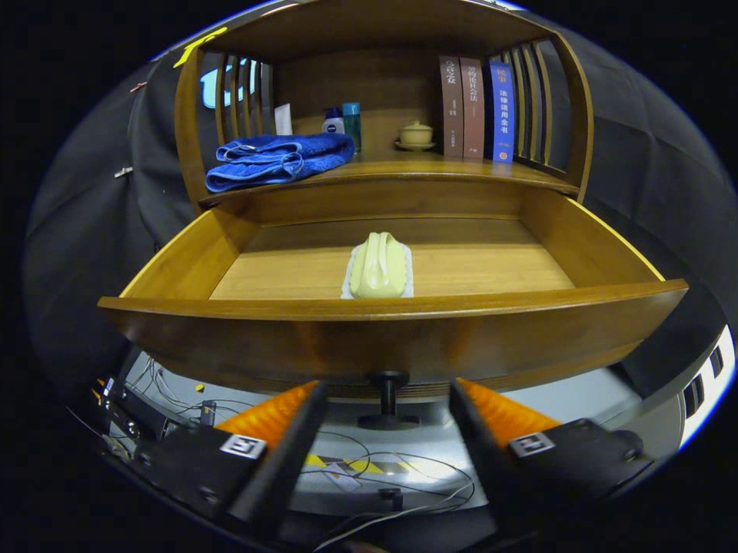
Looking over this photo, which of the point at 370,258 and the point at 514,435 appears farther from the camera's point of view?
the point at 370,258

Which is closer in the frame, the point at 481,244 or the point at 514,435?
the point at 514,435

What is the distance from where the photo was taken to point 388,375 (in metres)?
0.144

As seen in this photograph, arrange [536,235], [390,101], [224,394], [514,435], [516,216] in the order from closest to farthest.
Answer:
1. [514,435]
2. [536,235]
3. [516,216]
4. [390,101]
5. [224,394]

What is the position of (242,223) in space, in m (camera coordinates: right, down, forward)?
(-0.213, -0.104, 0.376)

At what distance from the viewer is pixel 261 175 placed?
263mm

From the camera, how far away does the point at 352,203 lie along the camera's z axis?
402 mm

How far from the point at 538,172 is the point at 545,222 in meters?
0.095

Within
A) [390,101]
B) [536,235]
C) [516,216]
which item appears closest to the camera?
[536,235]

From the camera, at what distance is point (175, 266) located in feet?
0.749

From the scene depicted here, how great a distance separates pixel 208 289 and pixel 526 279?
1.385 ft

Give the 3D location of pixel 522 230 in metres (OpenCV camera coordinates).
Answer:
(0.260, -0.095, 0.367)

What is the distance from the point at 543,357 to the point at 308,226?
396 mm

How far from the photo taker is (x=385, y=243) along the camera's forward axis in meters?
0.272

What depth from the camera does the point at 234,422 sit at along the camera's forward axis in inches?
3.31

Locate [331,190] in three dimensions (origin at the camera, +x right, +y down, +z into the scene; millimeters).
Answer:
(-62, -159, 385)

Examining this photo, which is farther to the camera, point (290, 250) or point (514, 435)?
point (290, 250)

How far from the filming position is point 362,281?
0.238 metres

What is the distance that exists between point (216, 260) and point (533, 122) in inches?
22.43

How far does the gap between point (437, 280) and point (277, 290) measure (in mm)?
193

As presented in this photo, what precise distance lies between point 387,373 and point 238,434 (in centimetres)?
9.7

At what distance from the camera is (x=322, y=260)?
1.107ft

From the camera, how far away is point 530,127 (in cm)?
29.6
